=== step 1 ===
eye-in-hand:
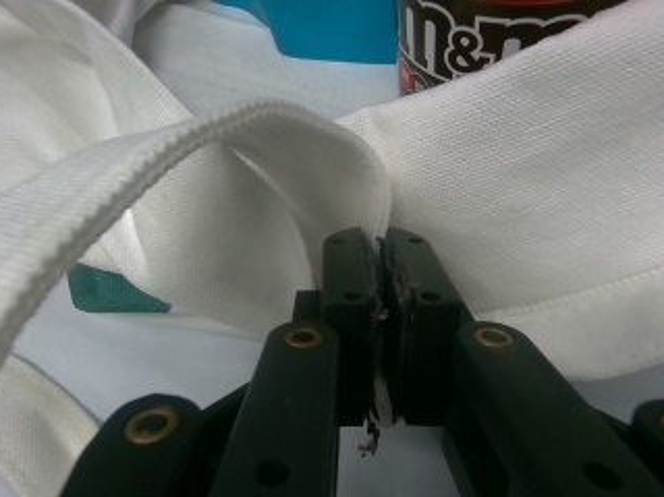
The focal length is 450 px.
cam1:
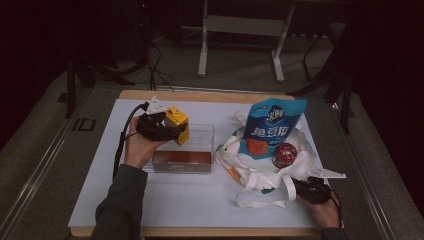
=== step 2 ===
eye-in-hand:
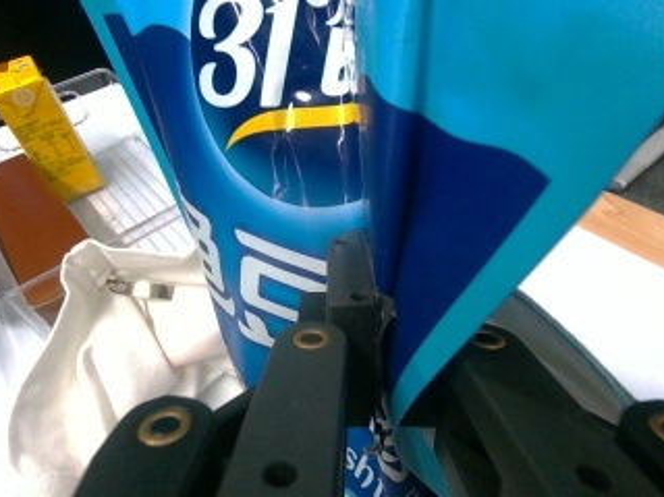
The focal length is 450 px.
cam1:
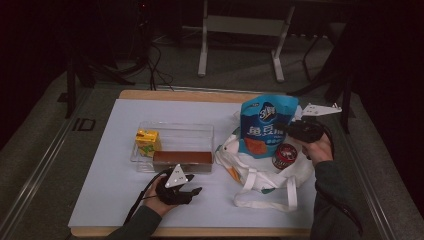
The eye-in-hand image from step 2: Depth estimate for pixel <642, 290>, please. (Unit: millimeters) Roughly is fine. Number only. 297
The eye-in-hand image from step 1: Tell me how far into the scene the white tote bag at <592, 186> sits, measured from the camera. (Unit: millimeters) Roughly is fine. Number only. 98
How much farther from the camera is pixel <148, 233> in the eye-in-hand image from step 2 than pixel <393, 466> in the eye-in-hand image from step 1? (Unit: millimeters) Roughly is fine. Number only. 256
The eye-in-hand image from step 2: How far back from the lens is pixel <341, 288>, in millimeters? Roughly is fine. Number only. 82
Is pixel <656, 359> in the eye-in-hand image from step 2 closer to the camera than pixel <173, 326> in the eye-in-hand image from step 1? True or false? False.
